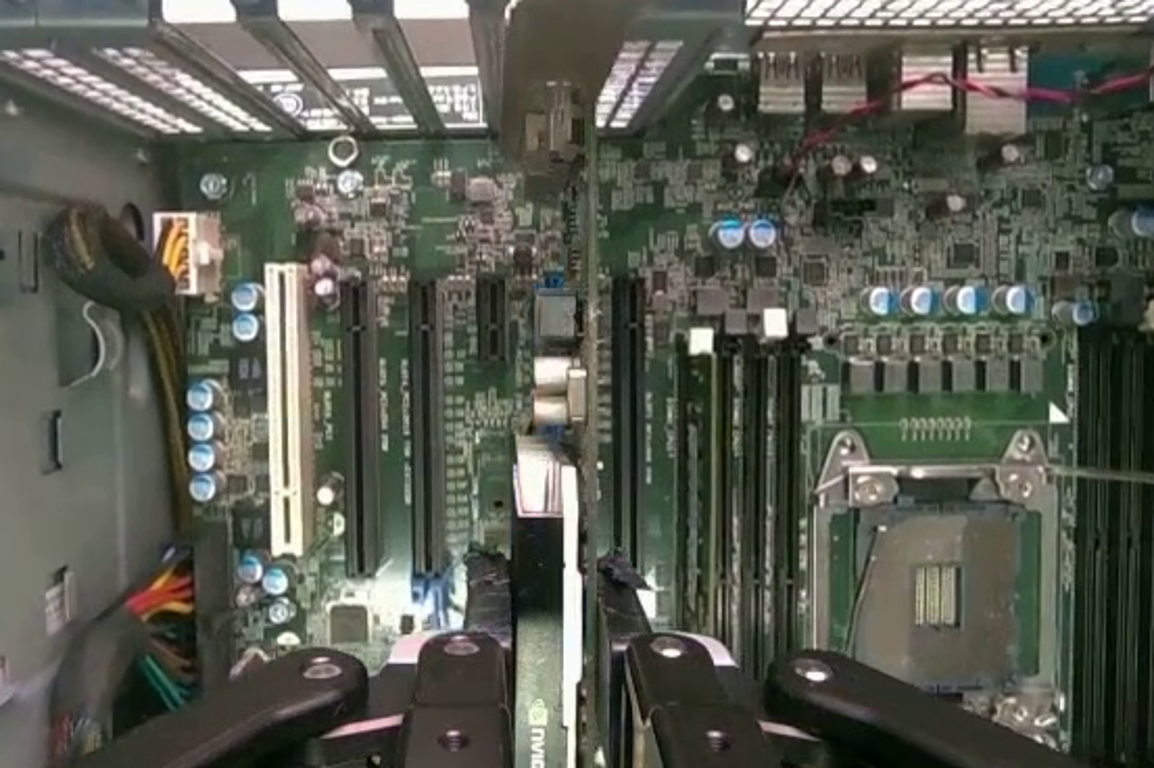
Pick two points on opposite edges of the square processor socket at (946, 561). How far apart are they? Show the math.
Physical size: about 7.7 cm
Edge pixels: (812, 561), (1056, 561)
Size in the image = 1056 - 812 = 244 px
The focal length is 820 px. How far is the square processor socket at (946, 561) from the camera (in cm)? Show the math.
Distance = focal length * physical size / size in the image = 820 * 7.7 / 244 = 25.9 cm
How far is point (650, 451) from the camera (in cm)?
25.3
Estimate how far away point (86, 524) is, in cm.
20.9
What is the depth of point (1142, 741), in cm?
25.2
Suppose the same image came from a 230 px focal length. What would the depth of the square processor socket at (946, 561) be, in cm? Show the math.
Distance = focal length * physical size / size in the image = 230 * 7.7 / 244 = 7.3 cm
